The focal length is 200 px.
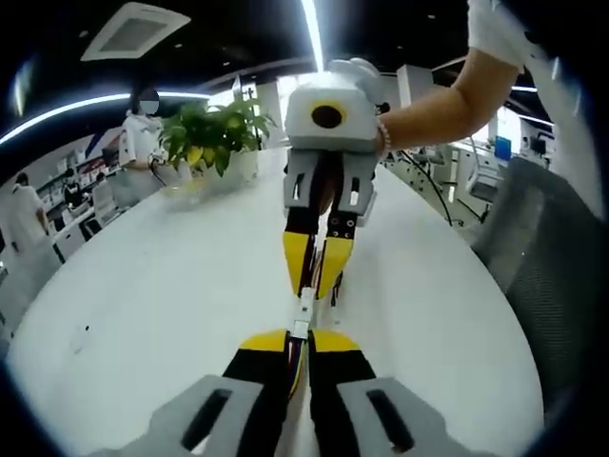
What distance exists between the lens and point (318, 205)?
0.585ft

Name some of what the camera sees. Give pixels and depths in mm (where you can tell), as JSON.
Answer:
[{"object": "white table", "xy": [171, 286], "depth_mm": 239}, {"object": "potted plant", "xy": [214, 133], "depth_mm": 479}, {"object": "small white JST connector", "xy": [303, 319], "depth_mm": 133}, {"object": "grey mesh chair", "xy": [547, 248]}]

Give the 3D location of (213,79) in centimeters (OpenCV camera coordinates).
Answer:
(-246.1, -432.7, 387.1)

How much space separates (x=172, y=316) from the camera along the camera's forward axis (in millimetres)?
191

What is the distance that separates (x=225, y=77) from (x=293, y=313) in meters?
6.192

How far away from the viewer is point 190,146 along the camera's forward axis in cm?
46.5

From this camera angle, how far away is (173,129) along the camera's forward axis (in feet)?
1.462

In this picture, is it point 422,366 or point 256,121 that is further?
point 256,121

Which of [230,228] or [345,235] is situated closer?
[345,235]

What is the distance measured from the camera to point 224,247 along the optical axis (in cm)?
31.6

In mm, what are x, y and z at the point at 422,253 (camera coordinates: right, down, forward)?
(167, 24, 244)

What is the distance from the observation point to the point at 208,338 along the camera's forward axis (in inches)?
6.60

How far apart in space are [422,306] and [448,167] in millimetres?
3824

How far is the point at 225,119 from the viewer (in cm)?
47.9

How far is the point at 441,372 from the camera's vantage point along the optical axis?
0.351ft

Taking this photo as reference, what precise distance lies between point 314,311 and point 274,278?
0.072 meters

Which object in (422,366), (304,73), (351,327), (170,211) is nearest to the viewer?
(422,366)

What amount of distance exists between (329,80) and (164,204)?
76.9cm
